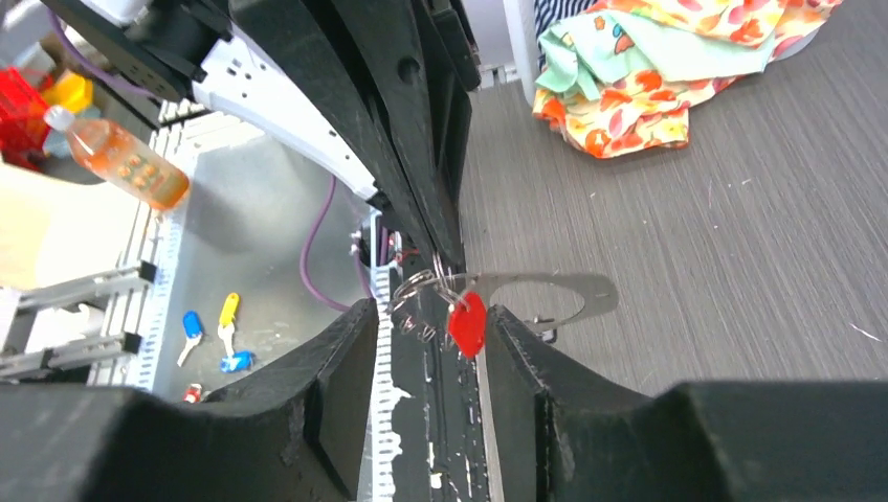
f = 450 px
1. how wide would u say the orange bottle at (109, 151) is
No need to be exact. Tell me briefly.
It measures about 78 mm.
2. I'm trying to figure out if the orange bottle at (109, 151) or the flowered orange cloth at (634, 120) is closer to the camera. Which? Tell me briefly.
The flowered orange cloth is closer to the camera.
